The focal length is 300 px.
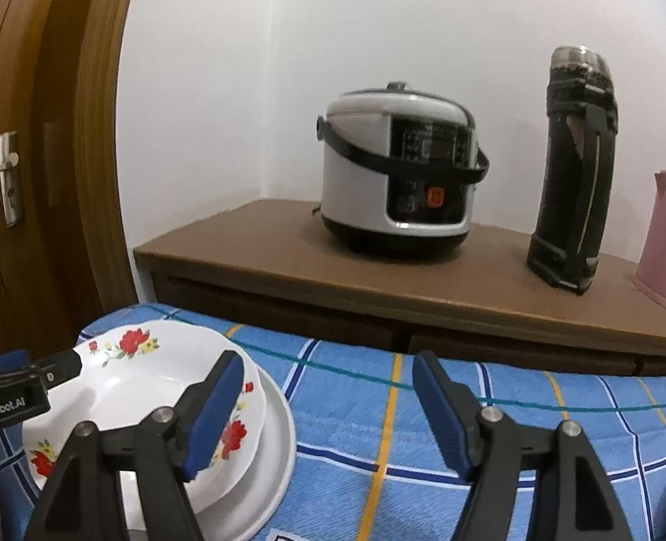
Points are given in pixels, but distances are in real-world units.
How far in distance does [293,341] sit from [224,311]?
0.383 ft

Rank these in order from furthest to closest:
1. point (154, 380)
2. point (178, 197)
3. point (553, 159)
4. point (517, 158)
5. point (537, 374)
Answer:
point (517, 158)
point (178, 197)
point (553, 159)
point (537, 374)
point (154, 380)

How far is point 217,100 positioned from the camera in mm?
454

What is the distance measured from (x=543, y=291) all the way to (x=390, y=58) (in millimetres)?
540

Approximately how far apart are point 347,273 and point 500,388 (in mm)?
189

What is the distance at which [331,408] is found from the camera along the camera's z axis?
0.644 ft

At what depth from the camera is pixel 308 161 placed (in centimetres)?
64.7

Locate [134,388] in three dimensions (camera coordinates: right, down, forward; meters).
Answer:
(-0.156, 0.092, 0.181)

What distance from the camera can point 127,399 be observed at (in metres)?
0.173

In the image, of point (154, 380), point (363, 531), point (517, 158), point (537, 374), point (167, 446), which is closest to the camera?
point (167, 446)

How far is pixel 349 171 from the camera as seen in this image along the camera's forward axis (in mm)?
318

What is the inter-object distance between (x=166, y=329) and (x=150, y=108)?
1.065 feet

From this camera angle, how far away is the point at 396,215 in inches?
12.37

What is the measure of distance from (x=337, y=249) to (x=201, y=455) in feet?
1.057

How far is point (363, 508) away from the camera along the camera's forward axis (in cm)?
12.6

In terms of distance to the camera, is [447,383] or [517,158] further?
[517,158]

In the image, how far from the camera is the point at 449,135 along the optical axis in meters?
0.287

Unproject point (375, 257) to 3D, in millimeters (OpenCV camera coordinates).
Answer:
(51, -16, 355)

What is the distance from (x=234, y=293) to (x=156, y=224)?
19.5 centimetres

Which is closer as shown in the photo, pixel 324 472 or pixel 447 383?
pixel 447 383

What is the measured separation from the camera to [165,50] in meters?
0.299

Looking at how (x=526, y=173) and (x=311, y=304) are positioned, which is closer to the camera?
(x=311, y=304)

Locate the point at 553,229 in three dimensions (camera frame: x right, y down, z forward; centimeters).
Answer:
(28.7, -5.6, 30.6)
